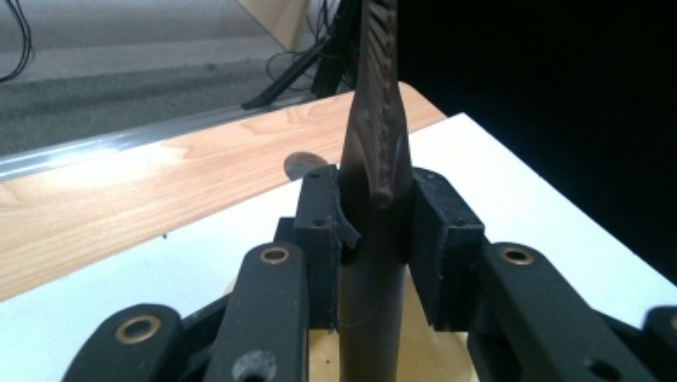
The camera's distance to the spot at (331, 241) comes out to 7.9cm.
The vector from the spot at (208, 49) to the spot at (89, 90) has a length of 53.7cm.
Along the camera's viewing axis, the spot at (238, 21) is 182.0cm out.
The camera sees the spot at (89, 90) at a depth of 121.8cm.
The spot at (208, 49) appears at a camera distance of 159.2cm.
